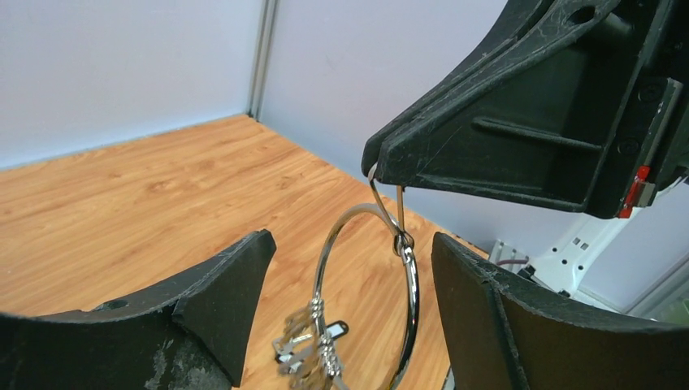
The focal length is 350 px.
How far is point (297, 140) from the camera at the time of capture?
3.168 ft

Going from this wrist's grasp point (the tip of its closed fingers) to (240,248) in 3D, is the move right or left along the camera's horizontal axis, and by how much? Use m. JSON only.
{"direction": "left", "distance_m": 0.036}

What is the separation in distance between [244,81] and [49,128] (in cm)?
44.2

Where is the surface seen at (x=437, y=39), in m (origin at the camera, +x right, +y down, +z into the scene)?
(0.175, -0.322, 0.705)

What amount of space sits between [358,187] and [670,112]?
699 mm

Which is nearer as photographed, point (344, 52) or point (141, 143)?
point (141, 143)

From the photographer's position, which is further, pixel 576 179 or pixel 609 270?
pixel 609 270

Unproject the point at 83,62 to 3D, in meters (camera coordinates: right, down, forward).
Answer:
(-0.442, -0.225, 0.573)

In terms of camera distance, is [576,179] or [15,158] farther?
[15,158]

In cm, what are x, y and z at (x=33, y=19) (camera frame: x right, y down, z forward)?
(-45.2, -25.6, 49.6)

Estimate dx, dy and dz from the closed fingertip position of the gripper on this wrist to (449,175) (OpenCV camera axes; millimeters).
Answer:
(34, -25, -33)

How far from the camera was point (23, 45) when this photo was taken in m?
0.502

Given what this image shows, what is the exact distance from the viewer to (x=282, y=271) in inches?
21.20

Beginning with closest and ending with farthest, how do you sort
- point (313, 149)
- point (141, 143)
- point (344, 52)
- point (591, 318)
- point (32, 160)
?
point (591, 318) → point (32, 160) → point (141, 143) → point (344, 52) → point (313, 149)

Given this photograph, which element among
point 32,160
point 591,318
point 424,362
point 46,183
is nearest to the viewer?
point 591,318

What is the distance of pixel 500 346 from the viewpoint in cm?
8.2

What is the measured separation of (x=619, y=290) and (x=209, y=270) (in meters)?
0.860

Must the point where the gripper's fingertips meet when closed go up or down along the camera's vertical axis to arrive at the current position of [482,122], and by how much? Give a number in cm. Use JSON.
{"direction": "up", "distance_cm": 4.2}

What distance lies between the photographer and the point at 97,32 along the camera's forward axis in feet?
1.871

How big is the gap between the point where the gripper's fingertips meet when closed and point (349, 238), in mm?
505

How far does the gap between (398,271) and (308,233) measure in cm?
17.3

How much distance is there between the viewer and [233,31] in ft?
2.622

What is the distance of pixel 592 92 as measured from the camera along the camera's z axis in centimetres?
12.2

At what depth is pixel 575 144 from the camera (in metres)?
0.120

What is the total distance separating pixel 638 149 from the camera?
0.115 metres

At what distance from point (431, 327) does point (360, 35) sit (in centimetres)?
61.9

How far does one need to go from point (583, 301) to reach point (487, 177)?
751 millimetres
